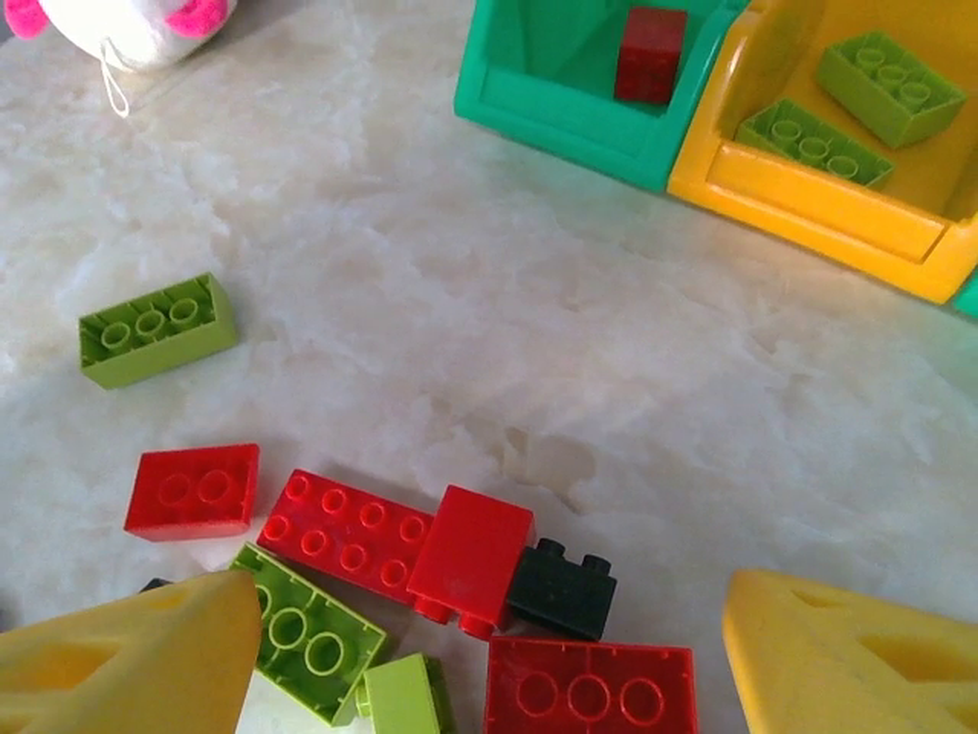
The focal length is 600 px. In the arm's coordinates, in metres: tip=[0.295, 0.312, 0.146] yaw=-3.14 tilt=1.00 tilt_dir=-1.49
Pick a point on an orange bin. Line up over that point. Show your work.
Orange bin: at (908, 233)
Going straight down, the gripper lands at: (534, 667)
Offset right in the image ≈ 0.151 m
Offset up in the image ≈ 0.146 m
Image right, in the arm's axes = (cos(yaw), sin(yaw)) = (cos(-3.14), sin(-3.14)) = (-1.000, -0.002)
Image up, in the arm's axes = (-sin(yaw), cos(yaw)) = (0.002, -1.000)
Move = offset right * image right + offset up * image up = 0.151 * (-1.000, -0.002) + 0.146 * (0.002, -1.000) = (-0.151, -0.146) m
Goal = tip + move = (0.295, 0.312) + (-0.151, -0.146) = (0.144, 0.166) m
Distance to move = sqrt((-0.151)^2 + (-0.146)^2) = 0.210 m
Lined up before the move (within 0.02 m)? 0.210 >= 0.02, so no
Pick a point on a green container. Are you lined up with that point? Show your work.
Green container: at (541, 57)
Going straight down, the gripper lands at: (534, 667)
Offset right in the image ≈ 0.017 m
Offset up in the image ≈ 0.307 m
Image right, in the arm's axes = (cos(yaw), sin(yaw)) = (cos(-3.14), sin(-3.14)) = (-1.000, -0.002)
Image up, in the arm's axes = (-sin(yaw), cos(yaw)) = (0.002, -1.000)
Move = offset right * image right + offset up * image up = 0.017 * (-1.000, -0.002) + 0.307 * (0.002, -1.000) = (-0.016, -0.307) m
Goal = tip + move = (0.295, 0.312) + (-0.016, -0.307) = (0.279, 0.005) m
Distance to move = sqrt((-0.016)^2 + (-0.307)^2) = 0.307 m
Lined up (within 0.02 m)? 0.307 >= 0.02, so no
